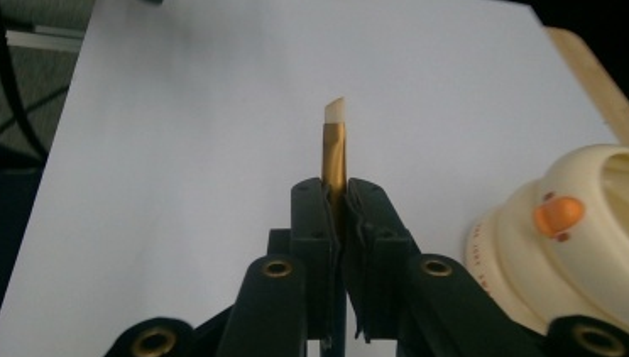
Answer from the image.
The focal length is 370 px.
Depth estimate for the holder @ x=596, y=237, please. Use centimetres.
16.7 cm
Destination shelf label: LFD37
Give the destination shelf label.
The destination shelf label is LFD37.
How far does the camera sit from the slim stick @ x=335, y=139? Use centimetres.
10.9 cm
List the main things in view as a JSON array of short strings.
["black gripper", "slim gold item with a pale slanted tip", "cream container with an orange beak", "white surface"]
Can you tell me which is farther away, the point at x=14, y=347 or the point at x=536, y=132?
the point at x=536, y=132
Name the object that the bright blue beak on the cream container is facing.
The beak-like bump on the cream container is orange, not bright blue.
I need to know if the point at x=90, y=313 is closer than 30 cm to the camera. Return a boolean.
true
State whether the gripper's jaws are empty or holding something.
The jaws are closed around a slim item with a gold section and a pale slanted tip.
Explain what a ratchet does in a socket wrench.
It lets the handle swing back freely while the socket turns the fastener in only one direction.
